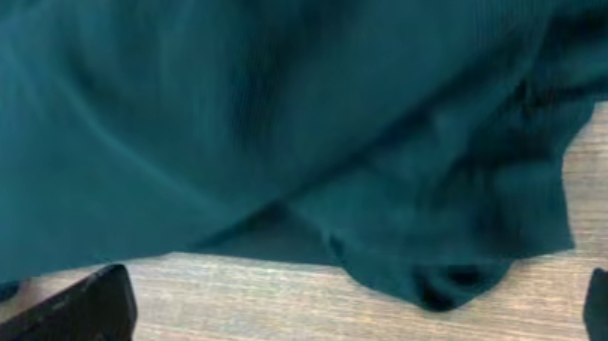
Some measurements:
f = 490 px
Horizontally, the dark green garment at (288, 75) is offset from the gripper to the left.
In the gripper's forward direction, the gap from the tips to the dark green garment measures 0.056 meters.
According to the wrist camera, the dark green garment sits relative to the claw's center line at 0.025 meters up.
